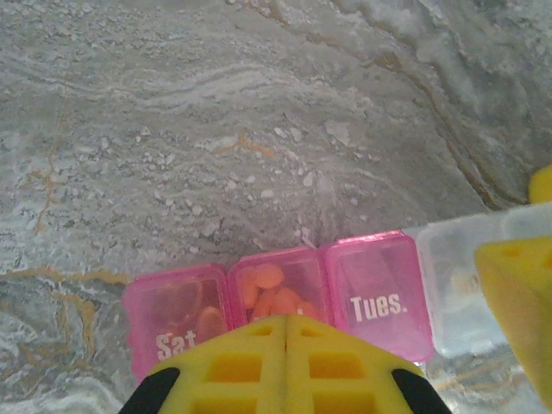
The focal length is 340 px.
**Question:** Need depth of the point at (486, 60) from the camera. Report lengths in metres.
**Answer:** From the viewpoint of this photo, the point at (486, 60) is 0.133 metres away.

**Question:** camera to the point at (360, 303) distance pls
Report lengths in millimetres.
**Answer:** The point at (360, 303) lies at roughly 98 millimetres from the camera.

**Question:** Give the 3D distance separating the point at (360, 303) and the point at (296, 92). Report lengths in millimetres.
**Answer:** Measured in 3D, the distance from the point at (360, 303) to the point at (296, 92) is 76 millimetres.

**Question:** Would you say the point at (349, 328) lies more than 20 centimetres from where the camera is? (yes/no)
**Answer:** no

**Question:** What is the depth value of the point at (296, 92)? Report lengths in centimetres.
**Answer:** In camera coordinates, the point at (296, 92) has a depth of 12.2 centimetres.

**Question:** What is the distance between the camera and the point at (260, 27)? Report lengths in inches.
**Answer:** The depth of the point at (260, 27) is 4.8 inches.

